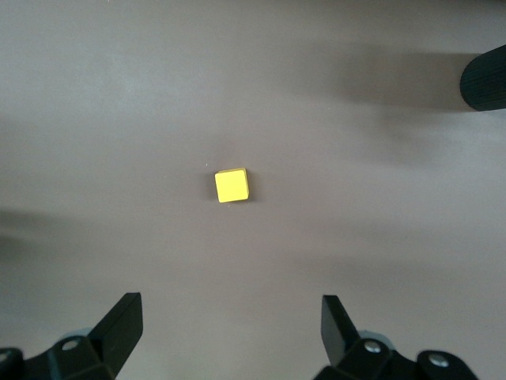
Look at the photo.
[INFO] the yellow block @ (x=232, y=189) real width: 0.050 m.
